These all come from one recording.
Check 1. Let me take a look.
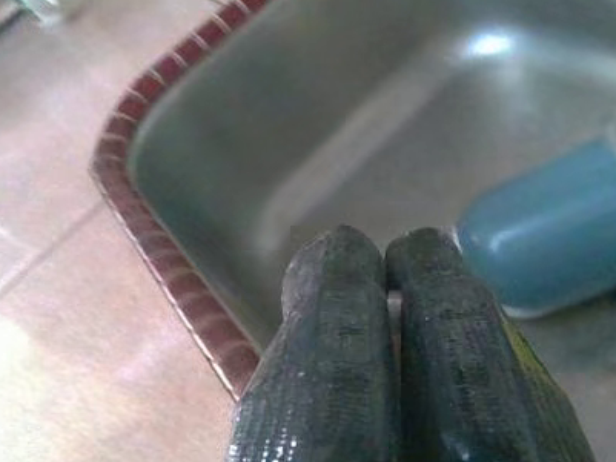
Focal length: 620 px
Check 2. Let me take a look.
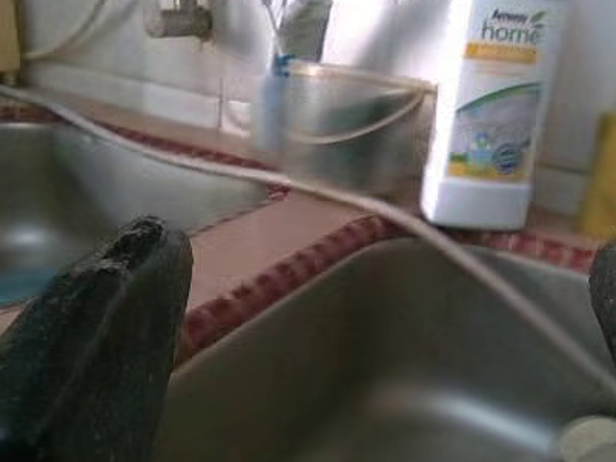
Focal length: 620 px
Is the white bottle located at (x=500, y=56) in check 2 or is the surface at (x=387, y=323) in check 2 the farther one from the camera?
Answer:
the surface at (x=387, y=323) in check 2
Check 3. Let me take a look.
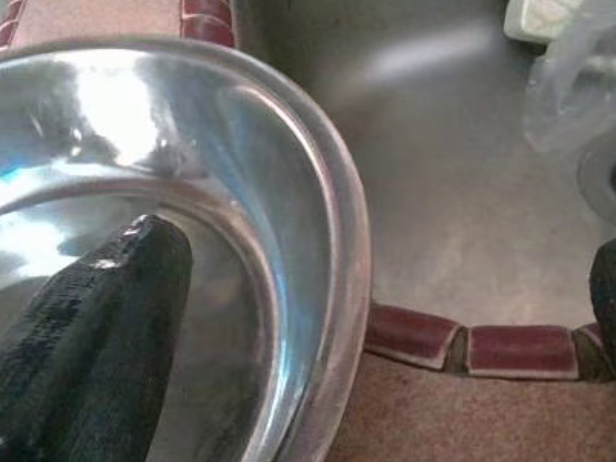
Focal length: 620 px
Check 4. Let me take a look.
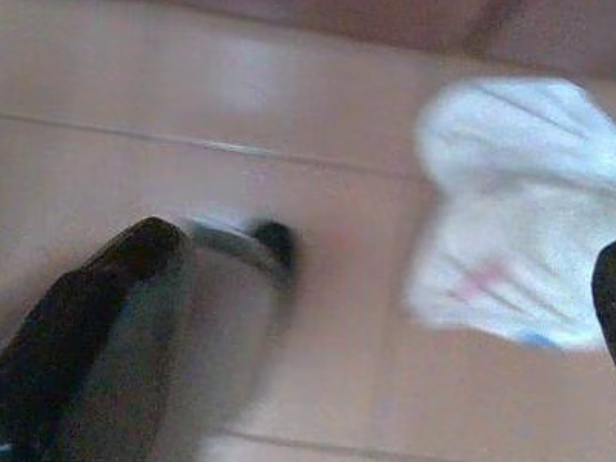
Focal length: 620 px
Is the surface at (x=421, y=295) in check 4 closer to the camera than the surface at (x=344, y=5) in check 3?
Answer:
no
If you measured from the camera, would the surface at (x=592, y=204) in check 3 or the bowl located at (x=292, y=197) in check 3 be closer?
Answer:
the bowl located at (x=292, y=197) in check 3
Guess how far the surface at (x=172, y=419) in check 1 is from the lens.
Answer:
24.0 centimetres
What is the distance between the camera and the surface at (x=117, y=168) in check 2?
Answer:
64.0 centimetres
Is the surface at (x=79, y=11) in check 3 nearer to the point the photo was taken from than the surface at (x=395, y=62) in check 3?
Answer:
yes
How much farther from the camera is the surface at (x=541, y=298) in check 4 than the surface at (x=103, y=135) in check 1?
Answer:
18.5 centimetres
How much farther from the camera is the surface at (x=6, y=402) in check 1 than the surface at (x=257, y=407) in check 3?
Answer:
18.8 centimetres
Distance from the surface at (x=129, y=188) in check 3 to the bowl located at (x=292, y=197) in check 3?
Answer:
6.0 centimetres
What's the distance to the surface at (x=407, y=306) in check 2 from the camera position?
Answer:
46.8 centimetres
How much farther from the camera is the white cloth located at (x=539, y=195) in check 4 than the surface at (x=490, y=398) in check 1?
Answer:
54.5 centimetres
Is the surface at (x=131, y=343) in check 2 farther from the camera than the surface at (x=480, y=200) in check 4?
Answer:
no
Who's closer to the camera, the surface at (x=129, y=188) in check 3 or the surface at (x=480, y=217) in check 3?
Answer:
the surface at (x=129, y=188) in check 3
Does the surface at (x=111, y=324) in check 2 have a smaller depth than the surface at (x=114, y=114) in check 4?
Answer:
yes
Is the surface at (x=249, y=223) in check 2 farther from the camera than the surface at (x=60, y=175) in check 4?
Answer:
no
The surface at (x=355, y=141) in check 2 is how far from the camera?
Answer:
45.2 centimetres
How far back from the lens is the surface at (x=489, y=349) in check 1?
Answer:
6.6 centimetres
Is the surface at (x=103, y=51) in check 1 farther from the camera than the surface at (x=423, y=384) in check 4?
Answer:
no
